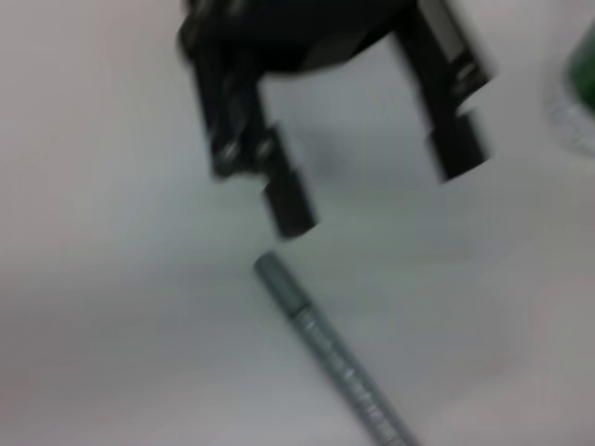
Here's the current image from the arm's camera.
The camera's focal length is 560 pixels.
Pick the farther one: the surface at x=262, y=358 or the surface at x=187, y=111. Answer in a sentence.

Depth comparison of the surface at x=262, y=358 and the surface at x=187, y=111: the farther is the surface at x=187, y=111.

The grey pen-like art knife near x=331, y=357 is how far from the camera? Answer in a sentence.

Seen from the camera, the grey pen-like art knife near x=331, y=357 lies at a depth of 10.7 inches.

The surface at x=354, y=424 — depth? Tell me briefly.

The camera depth at the surface at x=354, y=424 is 10.3 inches.

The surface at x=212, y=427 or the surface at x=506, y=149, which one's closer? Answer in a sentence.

Between the surface at x=506, y=149 and the surface at x=212, y=427, the one more in the foreground is the surface at x=212, y=427.

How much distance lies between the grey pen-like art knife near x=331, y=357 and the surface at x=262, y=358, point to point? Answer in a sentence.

The actual distance between the grey pen-like art knife near x=331, y=357 and the surface at x=262, y=358 is close to 1.3 inches.

